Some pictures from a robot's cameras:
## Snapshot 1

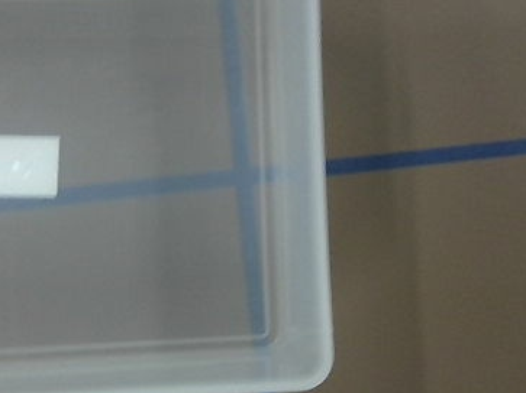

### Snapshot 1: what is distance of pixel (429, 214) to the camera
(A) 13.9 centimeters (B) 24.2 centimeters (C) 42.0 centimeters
C

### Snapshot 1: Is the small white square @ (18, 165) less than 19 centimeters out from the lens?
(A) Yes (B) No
B

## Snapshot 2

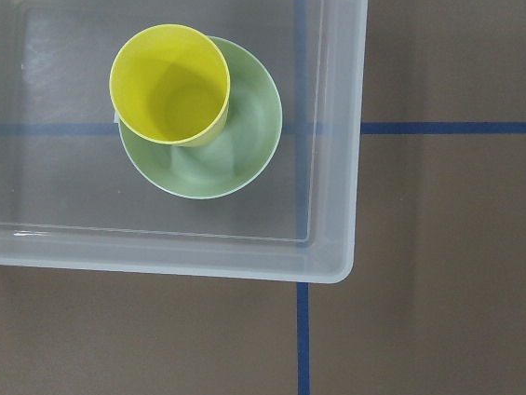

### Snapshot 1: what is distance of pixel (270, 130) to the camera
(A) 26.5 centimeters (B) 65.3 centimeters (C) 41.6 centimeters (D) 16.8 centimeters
C

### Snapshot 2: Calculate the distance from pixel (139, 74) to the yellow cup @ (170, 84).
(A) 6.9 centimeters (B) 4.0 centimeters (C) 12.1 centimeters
B

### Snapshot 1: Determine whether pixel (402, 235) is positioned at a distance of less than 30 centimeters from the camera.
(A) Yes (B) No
B

